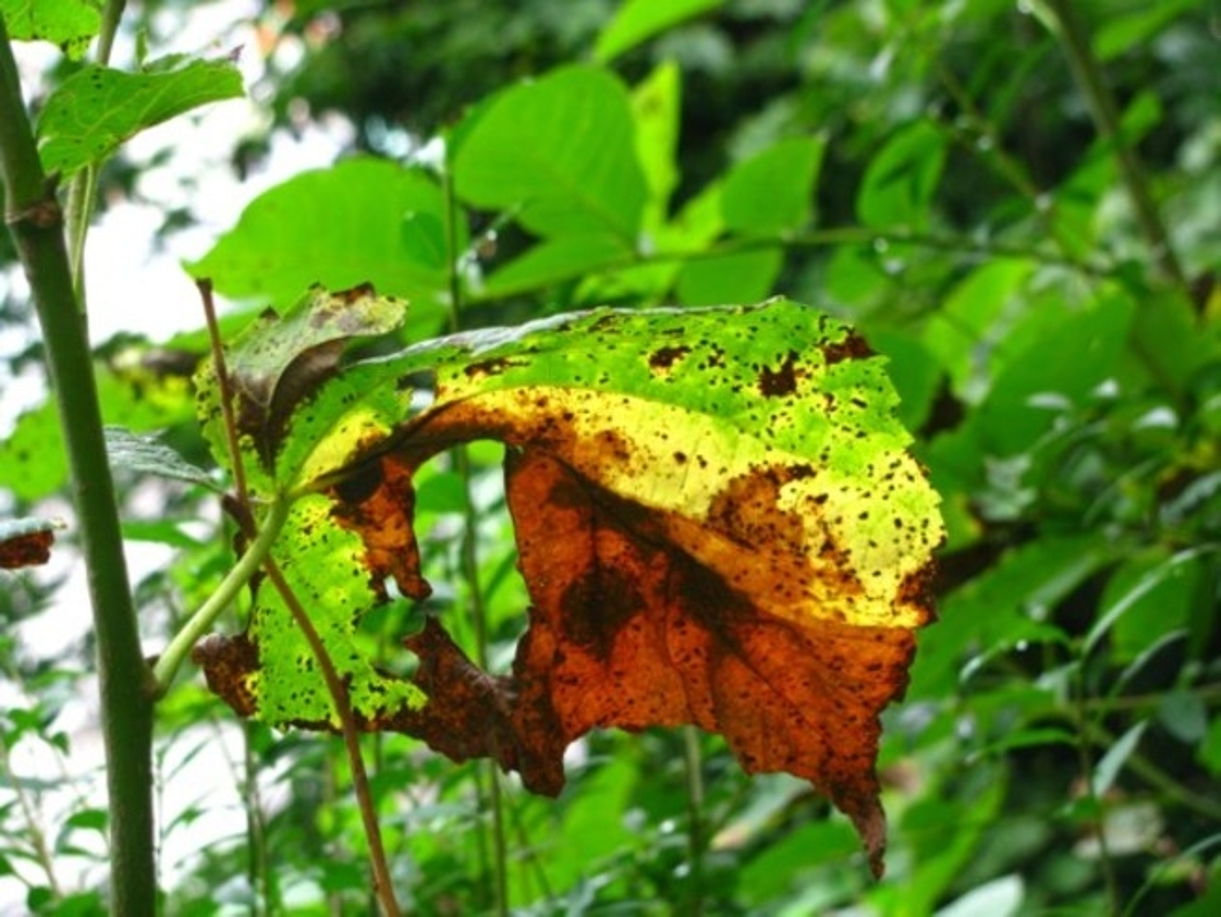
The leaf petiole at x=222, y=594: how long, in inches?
It comes to about 1.6 in.
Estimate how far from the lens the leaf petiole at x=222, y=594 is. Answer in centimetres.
The depth is 47.3 cm.
